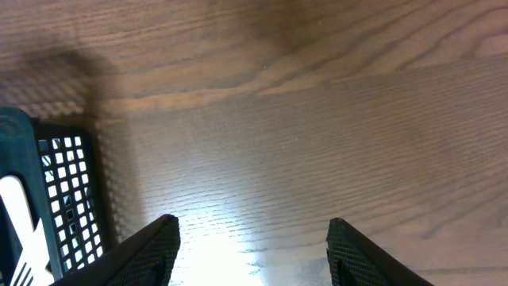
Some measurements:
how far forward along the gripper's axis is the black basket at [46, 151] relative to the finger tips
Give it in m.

0.104 metres

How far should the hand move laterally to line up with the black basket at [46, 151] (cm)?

left 16.0 centimetres

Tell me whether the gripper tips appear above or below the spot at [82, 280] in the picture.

above

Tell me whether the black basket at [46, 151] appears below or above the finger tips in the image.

above

